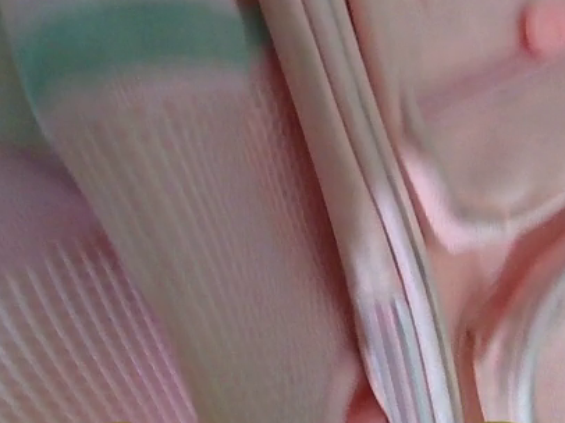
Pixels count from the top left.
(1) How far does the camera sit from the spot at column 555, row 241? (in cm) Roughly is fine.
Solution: 15 cm or so.
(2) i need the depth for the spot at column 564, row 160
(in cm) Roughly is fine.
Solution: 14 cm.
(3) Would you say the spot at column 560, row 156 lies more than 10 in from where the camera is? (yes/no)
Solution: No
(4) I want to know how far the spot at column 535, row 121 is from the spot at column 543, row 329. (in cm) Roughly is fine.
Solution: ~5 cm
